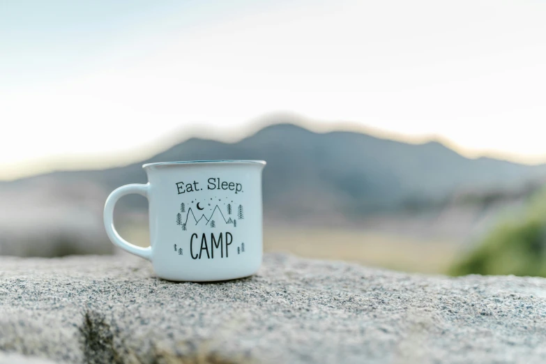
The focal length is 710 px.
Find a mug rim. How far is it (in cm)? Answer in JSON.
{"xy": [205, 162], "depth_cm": 51.4}
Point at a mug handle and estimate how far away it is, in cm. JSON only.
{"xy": [110, 219], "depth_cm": 54.3}
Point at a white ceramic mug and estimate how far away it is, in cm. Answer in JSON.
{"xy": [199, 219], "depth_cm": 51.6}
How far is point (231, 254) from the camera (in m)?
0.52
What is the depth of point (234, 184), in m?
0.53
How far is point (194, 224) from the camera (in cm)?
51.6
